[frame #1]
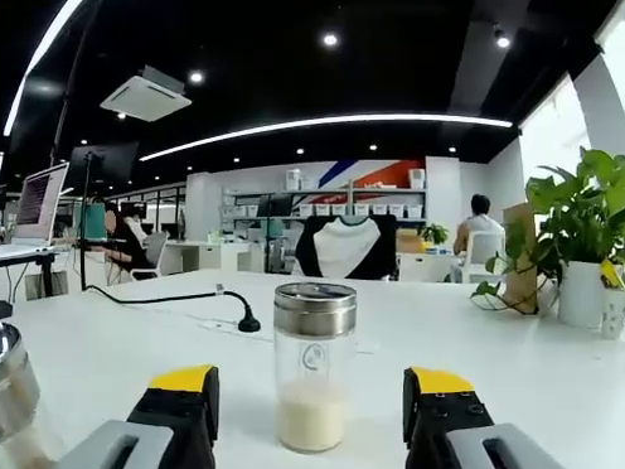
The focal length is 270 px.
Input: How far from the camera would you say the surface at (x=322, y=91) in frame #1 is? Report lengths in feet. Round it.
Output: It's 11 feet away.
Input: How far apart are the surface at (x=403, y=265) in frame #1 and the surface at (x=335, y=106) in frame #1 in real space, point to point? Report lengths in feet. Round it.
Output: The distance is about 9 feet.
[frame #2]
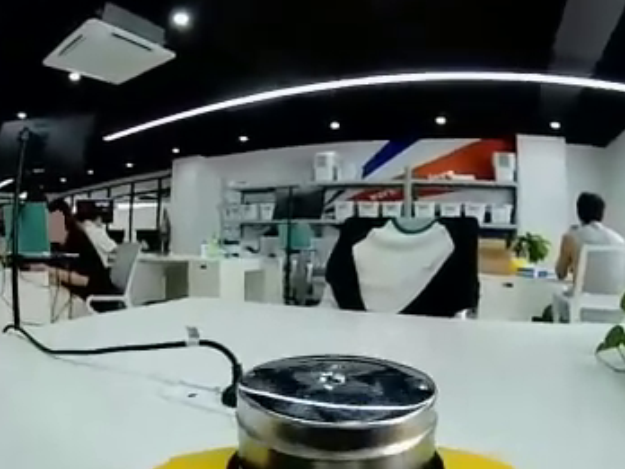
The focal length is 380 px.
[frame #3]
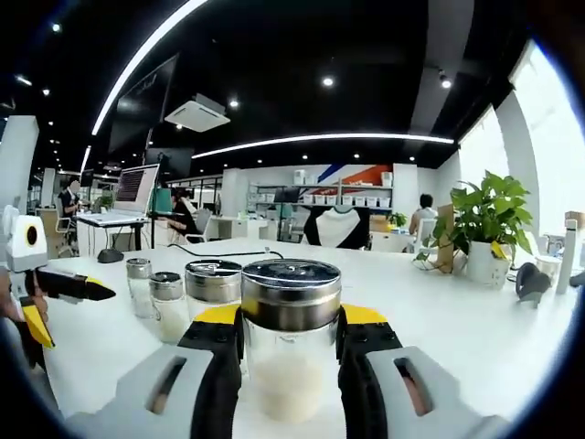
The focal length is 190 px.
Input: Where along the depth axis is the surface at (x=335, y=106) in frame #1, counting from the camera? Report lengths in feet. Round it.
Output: Around 12 feet.
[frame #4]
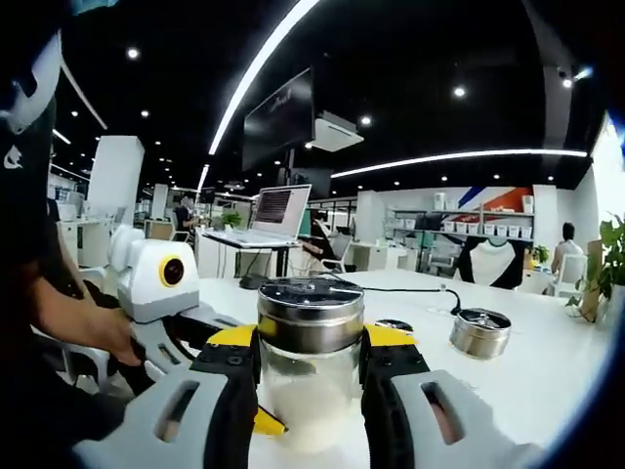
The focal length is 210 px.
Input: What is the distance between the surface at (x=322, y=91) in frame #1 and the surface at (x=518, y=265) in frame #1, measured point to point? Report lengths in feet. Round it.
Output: Roughly 12 feet.
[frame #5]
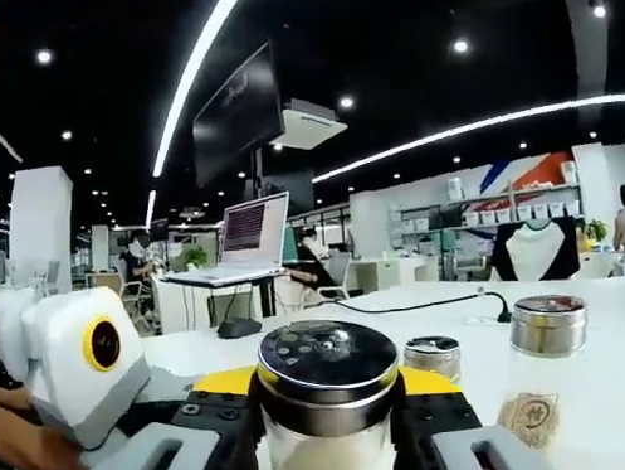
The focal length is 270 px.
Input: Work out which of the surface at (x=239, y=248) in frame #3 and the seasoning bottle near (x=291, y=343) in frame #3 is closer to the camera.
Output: I'd say the seasoning bottle near (x=291, y=343) in frame #3.
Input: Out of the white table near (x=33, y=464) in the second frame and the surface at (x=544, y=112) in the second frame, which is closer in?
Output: Going with the white table near (x=33, y=464) in the second frame.
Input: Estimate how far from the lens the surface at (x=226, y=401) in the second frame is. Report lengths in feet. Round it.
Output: Somewhere near 1 foot.
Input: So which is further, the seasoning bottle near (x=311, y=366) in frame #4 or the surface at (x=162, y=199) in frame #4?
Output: Looks like the surface at (x=162, y=199) in frame #4.
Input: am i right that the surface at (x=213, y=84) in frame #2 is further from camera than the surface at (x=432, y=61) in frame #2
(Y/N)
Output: Y
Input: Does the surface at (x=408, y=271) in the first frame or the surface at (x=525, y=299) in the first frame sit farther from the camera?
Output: The surface at (x=408, y=271) in the first frame is the more distant one.
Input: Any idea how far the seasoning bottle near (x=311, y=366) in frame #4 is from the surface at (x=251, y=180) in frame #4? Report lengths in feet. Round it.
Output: 19 feet
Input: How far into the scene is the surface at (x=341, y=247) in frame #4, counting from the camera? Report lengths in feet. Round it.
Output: Its depth is about 9 feet.
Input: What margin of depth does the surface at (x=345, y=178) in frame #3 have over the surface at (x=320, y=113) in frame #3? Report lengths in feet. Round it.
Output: Depth difference is 6 feet.
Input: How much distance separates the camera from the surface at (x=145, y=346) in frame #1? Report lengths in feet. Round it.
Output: The camera is 1 foot from the surface at (x=145, y=346) in frame #1.
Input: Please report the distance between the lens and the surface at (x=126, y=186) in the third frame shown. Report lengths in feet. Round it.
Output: Looks like 2 feet.
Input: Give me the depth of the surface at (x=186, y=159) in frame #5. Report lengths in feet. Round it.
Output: Roughly 14 feet from the viewpoint.
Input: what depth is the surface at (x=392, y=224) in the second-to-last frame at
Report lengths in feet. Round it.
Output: I'd estimate 17 feet.
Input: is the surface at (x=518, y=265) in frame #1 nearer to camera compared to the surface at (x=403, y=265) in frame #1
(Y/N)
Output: Y
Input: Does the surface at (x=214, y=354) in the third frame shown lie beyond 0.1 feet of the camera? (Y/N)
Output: Y
